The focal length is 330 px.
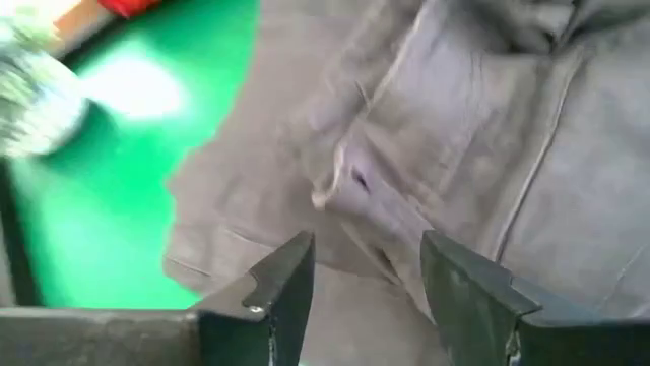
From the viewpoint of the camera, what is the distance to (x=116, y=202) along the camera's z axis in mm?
245

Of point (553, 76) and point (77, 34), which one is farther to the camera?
point (77, 34)

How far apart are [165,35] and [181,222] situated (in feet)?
0.720

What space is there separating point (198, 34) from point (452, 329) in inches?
13.26

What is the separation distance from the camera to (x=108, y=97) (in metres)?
0.307

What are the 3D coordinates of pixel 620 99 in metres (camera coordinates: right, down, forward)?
(0.148, -0.044, 0.164)

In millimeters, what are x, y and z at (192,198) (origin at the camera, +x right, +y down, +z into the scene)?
(-93, 9, 225)

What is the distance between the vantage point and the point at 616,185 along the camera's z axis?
0.152 metres

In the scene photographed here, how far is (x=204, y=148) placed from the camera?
0.799 feet

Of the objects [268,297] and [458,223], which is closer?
[268,297]

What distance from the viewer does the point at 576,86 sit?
0.173 metres

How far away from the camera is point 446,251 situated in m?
0.085

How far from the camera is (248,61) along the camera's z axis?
0.276 metres

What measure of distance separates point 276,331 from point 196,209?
177mm

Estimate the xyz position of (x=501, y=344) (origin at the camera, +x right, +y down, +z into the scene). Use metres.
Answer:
(0.032, 0.030, 0.061)

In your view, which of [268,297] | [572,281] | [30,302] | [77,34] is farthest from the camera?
[77,34]

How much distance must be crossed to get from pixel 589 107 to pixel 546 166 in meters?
0.040

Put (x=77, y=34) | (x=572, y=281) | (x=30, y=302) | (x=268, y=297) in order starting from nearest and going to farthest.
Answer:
(x=268, y=297) → (x=572, y=281) → (x=30, y=302) → (x=77, y=34)

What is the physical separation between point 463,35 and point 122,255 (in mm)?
260

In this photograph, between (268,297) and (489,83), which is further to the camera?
(489,83)

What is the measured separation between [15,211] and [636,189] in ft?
1.374

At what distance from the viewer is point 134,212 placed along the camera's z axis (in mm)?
235

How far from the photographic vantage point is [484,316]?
0.066m
